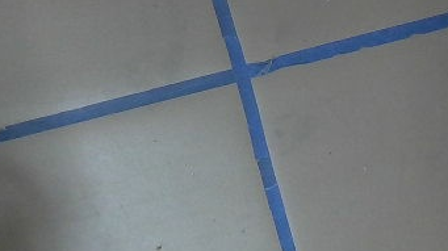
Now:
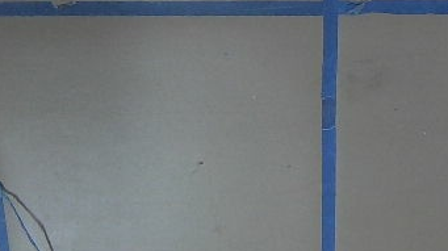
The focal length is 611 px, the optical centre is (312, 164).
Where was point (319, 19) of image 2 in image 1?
[234, 86]
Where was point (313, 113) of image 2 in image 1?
[252, 176]
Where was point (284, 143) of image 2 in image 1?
[232, 211]
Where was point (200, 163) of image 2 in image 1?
[159, 248]
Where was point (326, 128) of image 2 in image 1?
[268, 187]
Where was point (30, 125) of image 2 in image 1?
out of view
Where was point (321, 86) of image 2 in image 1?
[252, 148]
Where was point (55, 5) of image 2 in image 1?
out of view
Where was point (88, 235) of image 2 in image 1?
out of view
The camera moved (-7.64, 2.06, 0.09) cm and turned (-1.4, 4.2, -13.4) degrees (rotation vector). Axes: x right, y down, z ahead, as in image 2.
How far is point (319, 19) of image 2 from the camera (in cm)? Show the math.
In image 1: (234, 86)
Lens distortion: small
Corrected for the turn = (234, 86) rotated by (1.4, -4.2, 13.4) degrees = (210, 48)
Shift in x = 210 − 319 = -109 px
Pixels from centre = 210 − 312 = -102 px
Depth = (focal length × move right − pixels from centre × move ahead) ÷ shift = (611 × (-7.64) − (-102) × 0.09) ÷ (-109) = (-4668.04 − (-9.18)) ÷ (-109) = -4658.86 ÷ (-109) = 42.7 cm
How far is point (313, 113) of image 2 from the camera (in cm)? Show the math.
In image 1: (252, 176)
Lens distortion: small
Corrected for the turn = (252, 176) rotated by (1.4, -4.2, 13.4) degrees = (207, 142)
Shift in x = 207 − 313 = -106 px
Pixels from centre = 207 − 312 = -105 px
Depth = (focal length × move right − pixels from centre × move ahead) ÷ shift = (611 × (-7.64) − (-105) × 0.09) ÷ (-106) = (-4668.04 − (-9.45)) ÷ (-106) = -4658.59 ÷ (-106) = 43.9 cm
